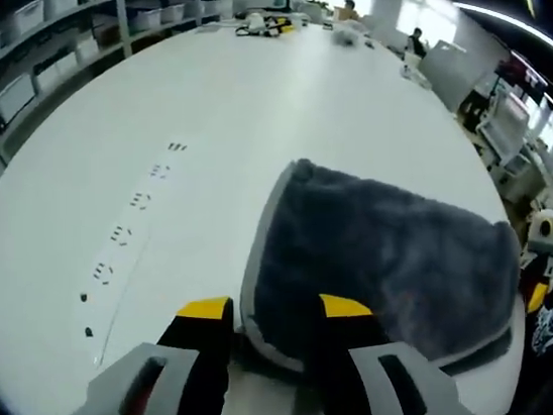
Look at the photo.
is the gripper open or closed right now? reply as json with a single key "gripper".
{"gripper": "open"}
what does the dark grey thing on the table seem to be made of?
soft, plush fabric
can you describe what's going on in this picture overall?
a gripper with yellow-marked fingers is reaching over a long white table toward a dark grey fuzzy cloth. there are shelves with bins along the left side, and a few people and some clutter in the background. it looks like an indoor workshop or lab.
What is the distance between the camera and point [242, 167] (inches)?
approx. 9.1 inches
